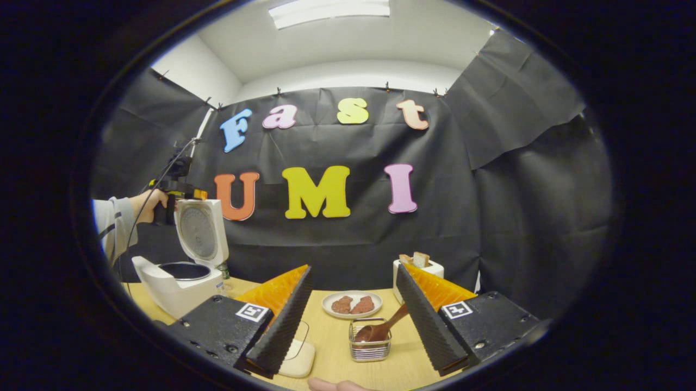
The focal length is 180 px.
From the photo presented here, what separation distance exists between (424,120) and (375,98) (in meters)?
0.383

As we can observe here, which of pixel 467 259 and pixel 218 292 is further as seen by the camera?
pixel 467 259

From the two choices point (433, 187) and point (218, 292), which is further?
point (433, 187)

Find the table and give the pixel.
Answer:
(337, 340)

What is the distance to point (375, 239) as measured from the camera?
0.904 m

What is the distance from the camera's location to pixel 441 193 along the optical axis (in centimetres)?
88.7

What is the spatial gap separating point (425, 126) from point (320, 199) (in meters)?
0.841

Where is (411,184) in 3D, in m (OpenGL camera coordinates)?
(0.343, 0.085, -0.918)

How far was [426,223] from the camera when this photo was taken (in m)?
0.876

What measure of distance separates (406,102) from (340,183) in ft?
2.693

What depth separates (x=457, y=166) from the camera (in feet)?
2.903

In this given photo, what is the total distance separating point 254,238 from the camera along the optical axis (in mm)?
837

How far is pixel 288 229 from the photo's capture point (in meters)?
0.893

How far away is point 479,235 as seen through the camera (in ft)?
2.503

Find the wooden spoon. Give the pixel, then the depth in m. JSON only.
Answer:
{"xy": [380, 328], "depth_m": 0.246}

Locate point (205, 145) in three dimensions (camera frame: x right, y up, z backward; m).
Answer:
(-0.989, 0.412, -0.832)

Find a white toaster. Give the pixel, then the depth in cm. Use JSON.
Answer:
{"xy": [434, 269], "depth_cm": 42.6}

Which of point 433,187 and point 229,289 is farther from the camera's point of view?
point 433,187

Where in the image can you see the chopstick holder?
(369, 347)

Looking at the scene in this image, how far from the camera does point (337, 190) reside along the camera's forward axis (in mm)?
948

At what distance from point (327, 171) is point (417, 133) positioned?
2.053ft
